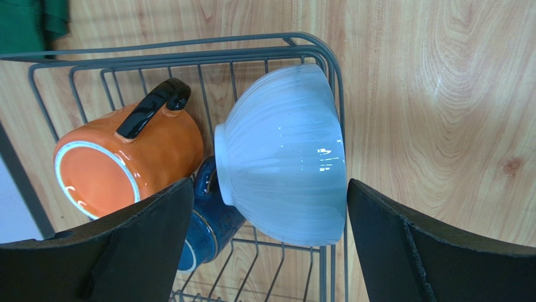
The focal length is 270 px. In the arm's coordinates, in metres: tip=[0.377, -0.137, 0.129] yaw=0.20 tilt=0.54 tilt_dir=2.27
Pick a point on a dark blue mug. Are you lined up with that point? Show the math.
Dark blue mug: pixel (207, 229)
Where the gripper would land: (270, 188)
Error right in the picture ≈ -0.063 m
Error up in the picture ≈ -0.067 m
Picture right, in the arm's axes = (cos(yaw), sin(yaw)) = (cos(0.20), sin(0.20)) = (0.980, 0.199)
Picture up, in the arm's axes = (-sin(yaw), cos(yaw)) = (-0.199, 0.980)
Move = error right × picture right + error up × picture up = -0.063 × (0.980, 0.199) + (-0.067) × (-0.199, 0.980) = (-0.048, -0.078) m
Target = tip + move = (0.377, -0.137) + (-0.048, -0.078) = (0.329, -0.215) m
Length of the move = √((-0.048)² + (-0.078)²) = 0.092 m
Lined up (within 0.02 m)? 0.092 ≥ 0.02, so no
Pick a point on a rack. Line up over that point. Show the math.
Rack: pixel (189, 45)
Where the gripper would land: (270, 188)
Error right in the picture ≈ -0.114 m
Error up in the picture ≈ 0.068 m
Picture right, in the arm's axes = (cos(yaw), sin(yaw)) = (cos(0.20), sin(0.20)) = (0.980, 0.199)
Picture up, in the arm's axes = (-sin(yaw), cos(yaw)) = (-0.199, 0.980)
Move = error right × picture right + error up × picture up = -0.114 × (0.980, 0.199) + 0.068 × (-0.199, 0.980) = (-0.125, 0.044) m
Target = tip + move = (0.377, -0.137) + (-0.125, 0.044) = (0.252, -0.093) m
Length of the move = √((-0.125)² + 0.044²) = 0.133 m
Lined up already (within 0.02 m)? 0.133 ≥ 0.02, so no
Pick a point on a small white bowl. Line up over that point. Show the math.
Small white bowl: pixel (283, 154)
Where the gripper would land: (270, 188)
Error right in the picture ≈ 0.008 m
Error up in the picture ≈ 0.023 m
Picture right, in the arm's axes = (cos(yaw), sin(yaw)) = (cos(0.20), sin(0.20)) = (0.980, 0.199)
Picture up, in the arm's axes = (-sin(yaw), cos(yaw)) = (-0.199, 0.980)
Move = error right × picture right + error up × picture up = 0.008 × (0.980, 0.199) + 0.023 × (-0.199, 0.980) = (0.003, 0.024) m
Target = tip + move = (0.377, -0.137) + (0.003, 0.024) = (0.380, -0.113) m
Length of the move = √(0.003² + 0.024²) = 0.024 m
Lined up already (within 0.02 m)? 0.024 ≥ 0.02, so no
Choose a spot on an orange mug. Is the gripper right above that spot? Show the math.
Orange mug: pixel (126, 160)
Where the gripper would land: (270, 188)
Error right in the picture ≈ -0.106 m
Error up in the picture ≈ -0.002 m
Picture right, in the arm's axes = (cos(yaw), sin(yaw)) = (cos(0.20), sin(0.20)) = (0.980, 0.199)
Picture up, in the arm's axes = (-sin(yaw), cos(yaw)) = (-0.199, 0.980)
Move = error right × picture right + error up × picture up = -0.106 × (0.980, 0.199) + (-0.002) × (-0.199, 0.980) = (-0.103, -0.023) m
Target = tip + move = (0.377, -0.137) + (-0.103, -0.023) = (0.274, -0.160) m
Length of the move = √((-0.103)² + (-0.023)²) = 0.106 m
Lined up (within 0.02 m)? 0.106 ≥ 0.02, so no
